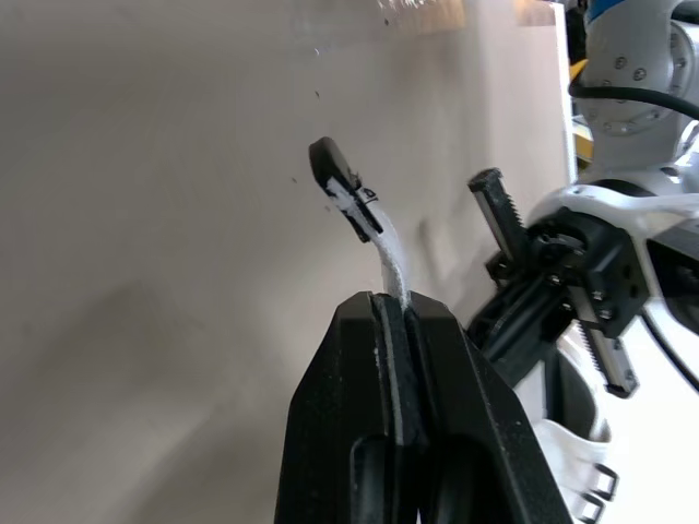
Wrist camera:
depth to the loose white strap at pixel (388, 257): 83 millimeters.
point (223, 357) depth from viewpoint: 121 millimeters.
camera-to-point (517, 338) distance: 170 millimeters.
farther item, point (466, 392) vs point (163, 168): Point (163, 168).
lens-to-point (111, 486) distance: 95 millimeters.
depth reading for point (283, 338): 141 millimeters.
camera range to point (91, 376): 91 millimeters.
